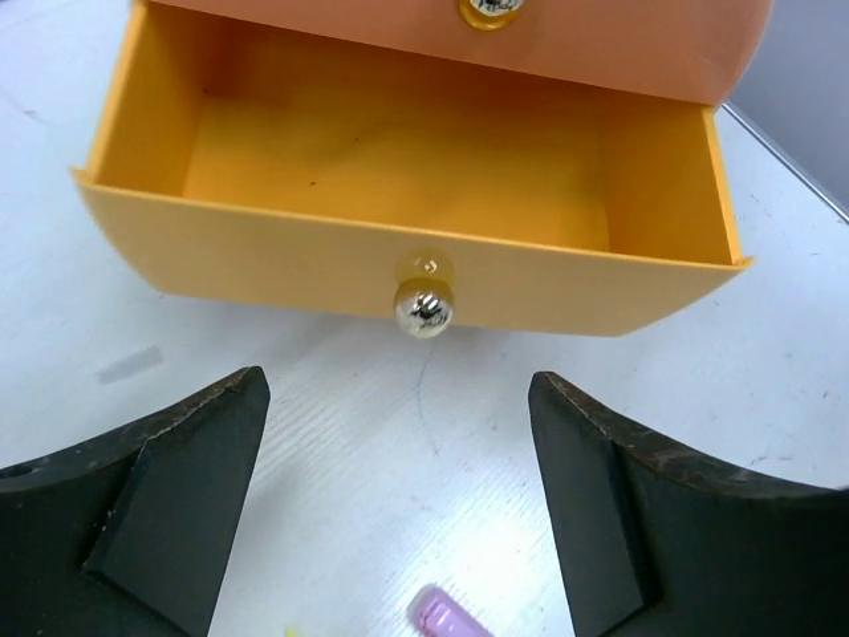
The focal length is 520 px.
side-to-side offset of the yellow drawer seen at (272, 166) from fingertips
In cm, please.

left 6.1 centimeters

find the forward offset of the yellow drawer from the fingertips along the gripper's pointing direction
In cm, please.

12.5 centimeters

